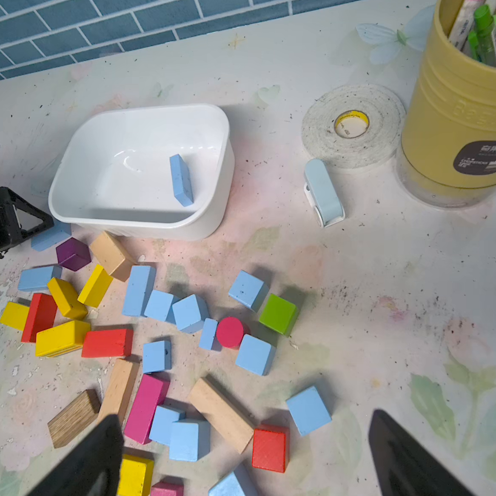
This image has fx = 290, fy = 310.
Query: If the yellow cup located at x=485, y=116 had to be moved to sit on the centre marker, should it go left or right?
Result: Left
Query: In a pixel editor, which arrow, left or right, would you hold to drag a marker placed on the yellow cup located at x=485, y=116 over to the blue block located at x=306, y=407?
Result: Left
